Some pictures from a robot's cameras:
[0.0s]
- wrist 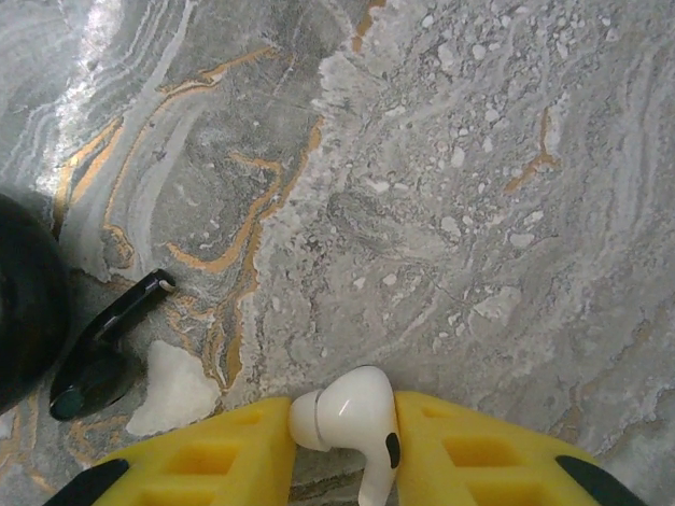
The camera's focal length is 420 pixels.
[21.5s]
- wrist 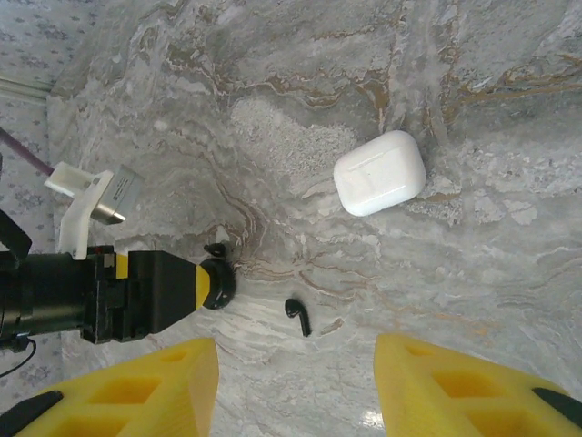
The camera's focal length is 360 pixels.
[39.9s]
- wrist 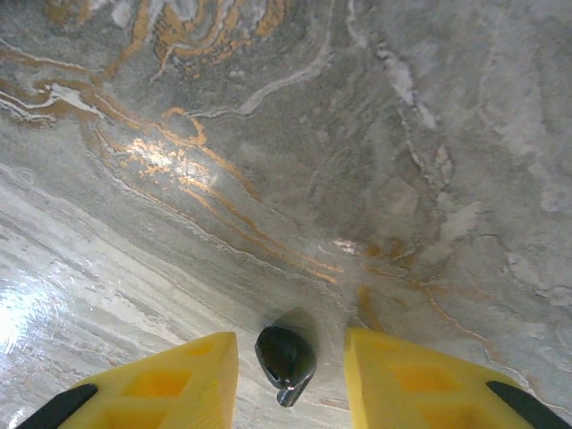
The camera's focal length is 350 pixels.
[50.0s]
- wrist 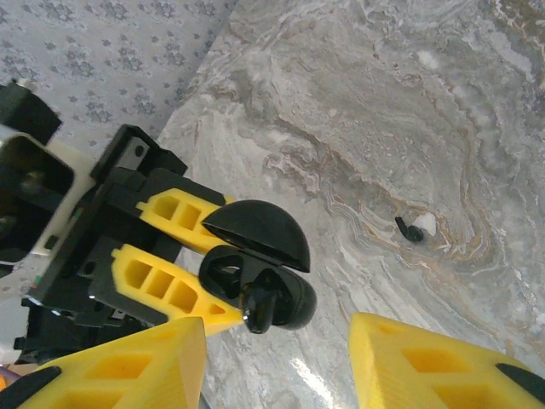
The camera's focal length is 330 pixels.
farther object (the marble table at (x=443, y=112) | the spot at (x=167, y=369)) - The marble table at (x=443, y=112).
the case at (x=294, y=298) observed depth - 116 mm.
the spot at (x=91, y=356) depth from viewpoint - 68 mm.
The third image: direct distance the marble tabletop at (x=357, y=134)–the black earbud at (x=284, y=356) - 60 mm.
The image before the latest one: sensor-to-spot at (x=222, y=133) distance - 71 mm.
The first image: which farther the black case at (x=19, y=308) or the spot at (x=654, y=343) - The spot at (x=654, y=343).
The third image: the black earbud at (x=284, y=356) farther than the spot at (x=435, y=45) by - 35 mm.
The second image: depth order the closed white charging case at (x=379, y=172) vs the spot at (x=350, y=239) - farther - The spot at (x=350, y=239).
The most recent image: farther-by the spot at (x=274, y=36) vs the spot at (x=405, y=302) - 242 mm.
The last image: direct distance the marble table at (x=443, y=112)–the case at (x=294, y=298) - 286 mm.
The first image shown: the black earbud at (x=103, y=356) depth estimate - 84 mm.
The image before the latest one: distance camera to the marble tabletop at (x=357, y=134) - 67 mm.
